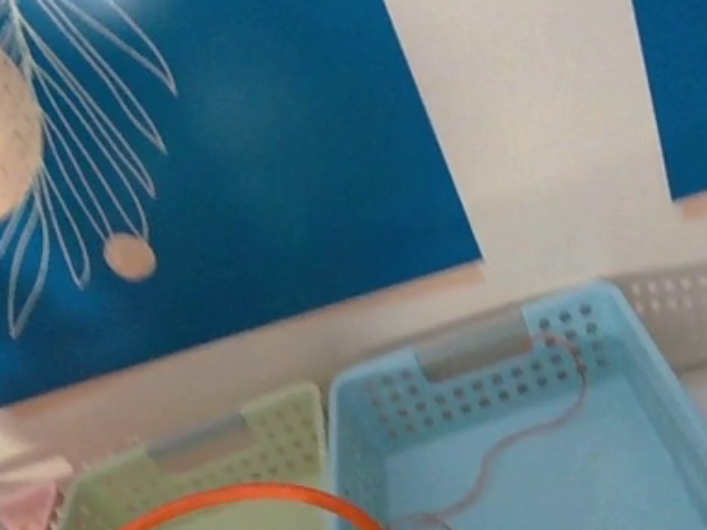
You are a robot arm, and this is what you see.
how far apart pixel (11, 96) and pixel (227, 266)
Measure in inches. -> 6.6 inches
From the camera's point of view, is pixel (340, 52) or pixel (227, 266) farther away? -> Pixel (227, 266)
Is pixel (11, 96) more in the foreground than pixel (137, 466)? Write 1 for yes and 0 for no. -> 1
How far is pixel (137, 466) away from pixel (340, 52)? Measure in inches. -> 13.3 inches
